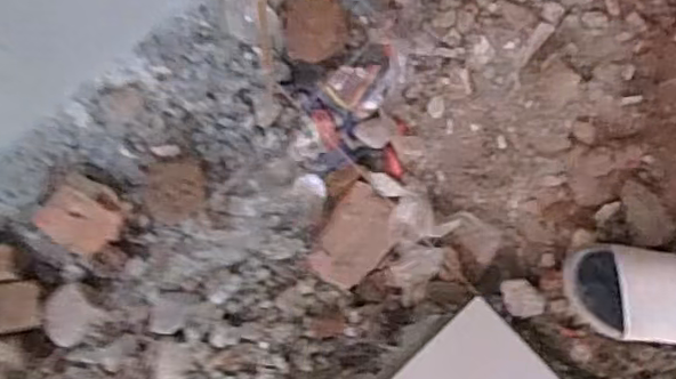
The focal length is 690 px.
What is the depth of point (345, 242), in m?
0.857
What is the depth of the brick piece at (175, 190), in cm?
90.2
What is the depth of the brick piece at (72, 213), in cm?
88.5
